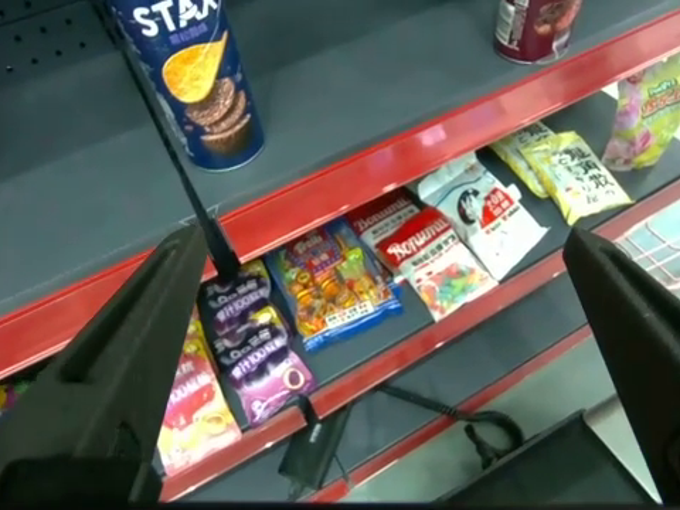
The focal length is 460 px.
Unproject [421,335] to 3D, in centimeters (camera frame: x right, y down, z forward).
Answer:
(12.9, 12.7, 72.8)

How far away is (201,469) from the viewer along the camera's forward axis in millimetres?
661

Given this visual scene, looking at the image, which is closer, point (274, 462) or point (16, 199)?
point (16, 199)

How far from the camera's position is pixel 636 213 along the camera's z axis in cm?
84.3

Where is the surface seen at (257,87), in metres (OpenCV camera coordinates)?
(-0.077, -0.157, 0.438)

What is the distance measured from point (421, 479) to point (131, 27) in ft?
3.497

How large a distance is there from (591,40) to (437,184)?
0.409 m

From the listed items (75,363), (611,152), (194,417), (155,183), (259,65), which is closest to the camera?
(75,363)

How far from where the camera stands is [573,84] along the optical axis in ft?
1.387

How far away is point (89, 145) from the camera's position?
0.417m

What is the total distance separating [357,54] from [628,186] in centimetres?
66.6

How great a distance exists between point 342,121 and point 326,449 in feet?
2.621

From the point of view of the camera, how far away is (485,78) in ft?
1.323

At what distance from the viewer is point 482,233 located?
782 mm

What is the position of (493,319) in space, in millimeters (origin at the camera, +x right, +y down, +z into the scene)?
(389, 163, 1156)

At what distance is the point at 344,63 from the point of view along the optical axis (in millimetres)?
445

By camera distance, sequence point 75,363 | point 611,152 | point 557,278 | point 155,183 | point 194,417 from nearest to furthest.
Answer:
point 75,363 < point 155,183 < point 194,417 < point 611,152 < point 557,278

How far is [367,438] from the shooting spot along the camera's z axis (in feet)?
3.385

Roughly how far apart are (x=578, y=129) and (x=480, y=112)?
663mm

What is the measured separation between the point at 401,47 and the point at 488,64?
3.40 inches

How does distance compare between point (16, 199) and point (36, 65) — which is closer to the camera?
point (16, 199)

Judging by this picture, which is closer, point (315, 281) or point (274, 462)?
point (315, 281)

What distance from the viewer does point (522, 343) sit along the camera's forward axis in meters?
1.126
